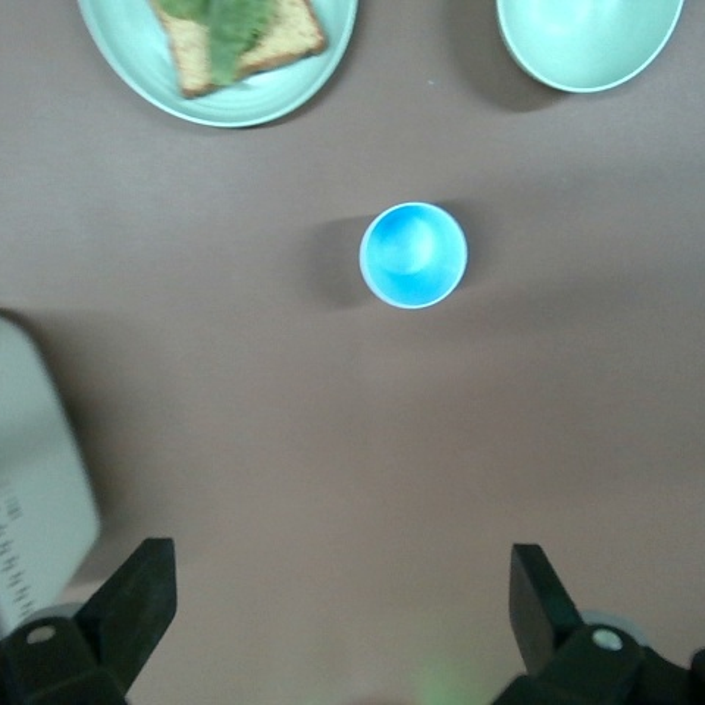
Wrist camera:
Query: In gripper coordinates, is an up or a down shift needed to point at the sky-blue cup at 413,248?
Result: up
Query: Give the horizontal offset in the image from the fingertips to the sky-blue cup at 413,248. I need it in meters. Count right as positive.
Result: 0.04
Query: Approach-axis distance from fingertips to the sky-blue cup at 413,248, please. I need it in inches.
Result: 13
